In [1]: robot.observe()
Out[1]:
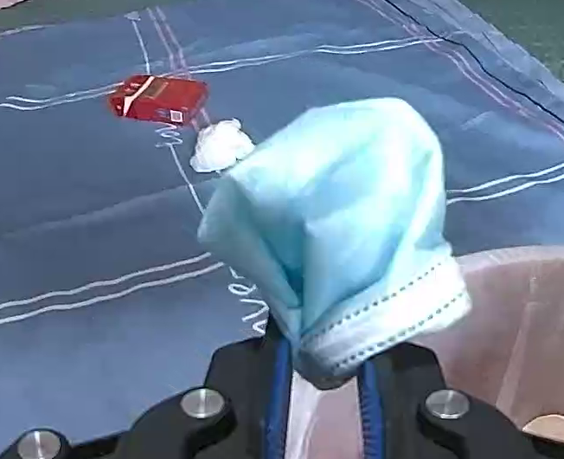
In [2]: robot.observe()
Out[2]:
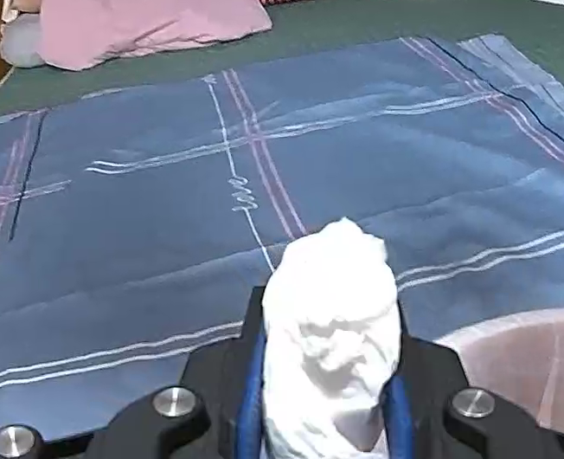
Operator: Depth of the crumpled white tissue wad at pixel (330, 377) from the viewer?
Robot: roughly 3.5 inches
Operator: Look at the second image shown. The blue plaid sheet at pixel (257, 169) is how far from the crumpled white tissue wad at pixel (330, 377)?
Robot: roughly 21.3 inches
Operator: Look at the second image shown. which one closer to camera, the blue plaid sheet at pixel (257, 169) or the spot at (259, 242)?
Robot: the spot at (259, 242)
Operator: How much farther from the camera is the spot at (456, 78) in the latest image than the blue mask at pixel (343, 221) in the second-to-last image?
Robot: 26.4 inches
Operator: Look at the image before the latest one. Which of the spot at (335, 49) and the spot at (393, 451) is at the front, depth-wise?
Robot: the spot at (393, 451)
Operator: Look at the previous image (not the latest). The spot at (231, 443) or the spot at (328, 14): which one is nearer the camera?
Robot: the spot at (231, 443)
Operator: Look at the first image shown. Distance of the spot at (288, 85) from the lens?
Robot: roughly 23.1 inches
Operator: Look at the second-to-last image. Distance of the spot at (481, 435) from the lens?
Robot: roughly 2.8 inches
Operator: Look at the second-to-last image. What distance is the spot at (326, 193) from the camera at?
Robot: roughly 3.8 inches
